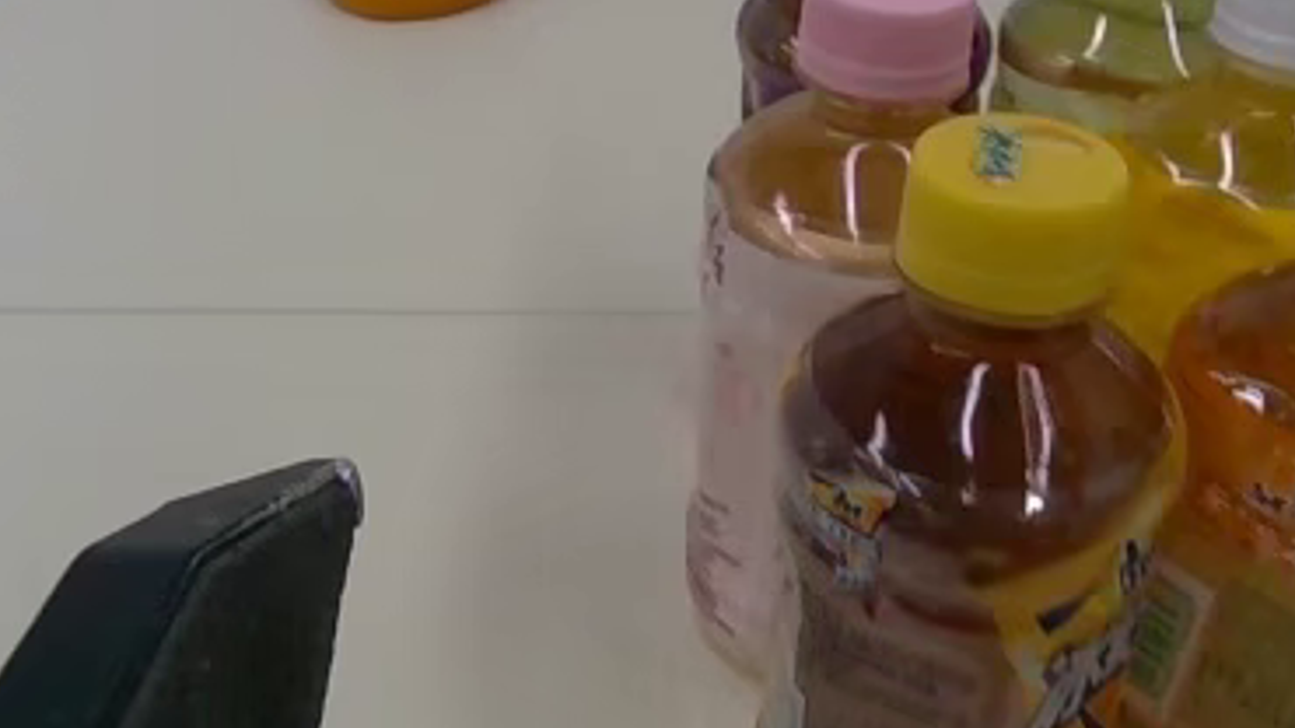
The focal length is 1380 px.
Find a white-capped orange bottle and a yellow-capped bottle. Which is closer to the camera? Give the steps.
White-capped orange bottle: pixel (1244, 645), depth ≈ 21.7 cm
Yellow-capped bottle: pixel (967, 547), depth ≈ 19.6 cm
Comparison: 19.6 < 21.7
Closer to the camera: yellow-capped bottle
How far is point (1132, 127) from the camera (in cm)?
27.3
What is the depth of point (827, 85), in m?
0.247
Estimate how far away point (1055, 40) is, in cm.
31.1
